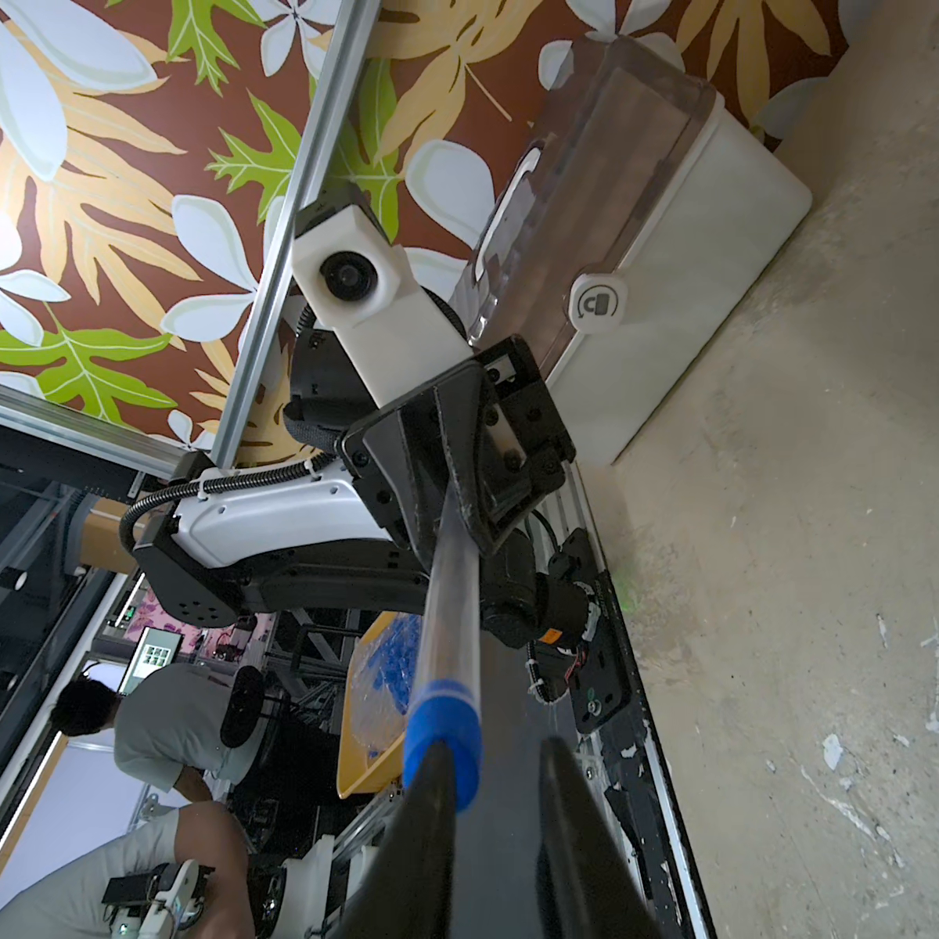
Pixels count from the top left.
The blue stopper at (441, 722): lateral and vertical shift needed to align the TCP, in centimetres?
left: 1.0 and up: 0.8
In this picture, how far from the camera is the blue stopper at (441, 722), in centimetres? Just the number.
9.4
